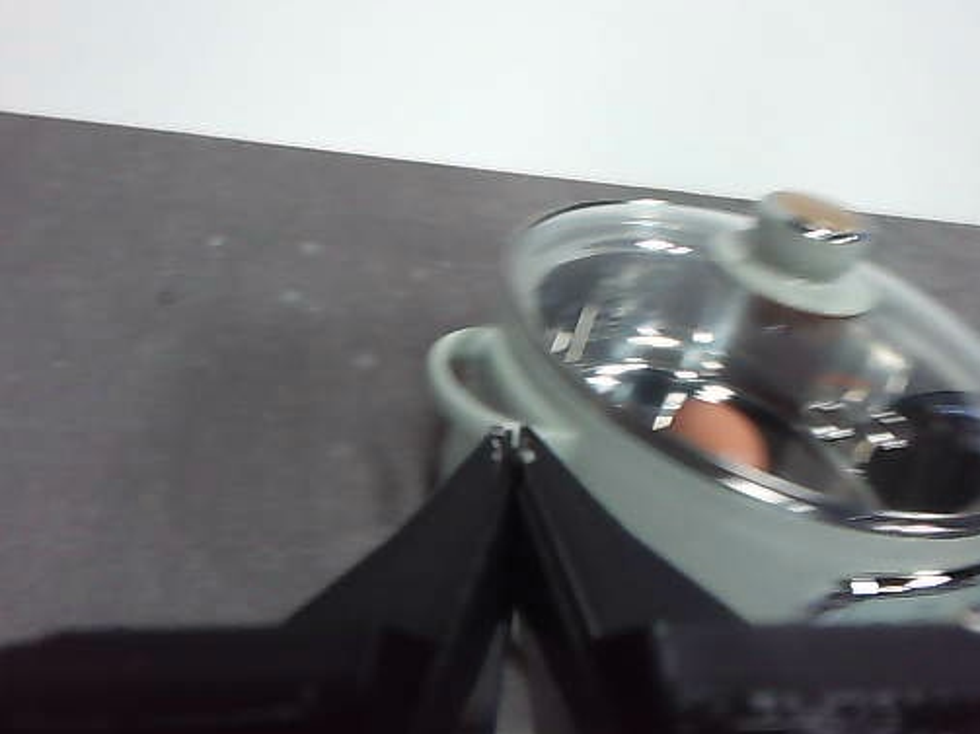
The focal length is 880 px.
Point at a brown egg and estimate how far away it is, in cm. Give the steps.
Location: (719, 431)
Edge pixels: (681, 411), (768, 454)
Apparent size = sqrt((768 - 681)^2 + (454 - 411)^2) = 97 px
Real size ≈ 4.4 cm
Depth = focal length * real size / apparent size = 880 * 4.4 / 97 = 39.9 cm
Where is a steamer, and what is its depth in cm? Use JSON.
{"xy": [692, 511], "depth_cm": 28.9}
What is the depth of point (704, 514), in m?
0.287
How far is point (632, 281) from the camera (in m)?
0.459
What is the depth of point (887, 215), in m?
1.028
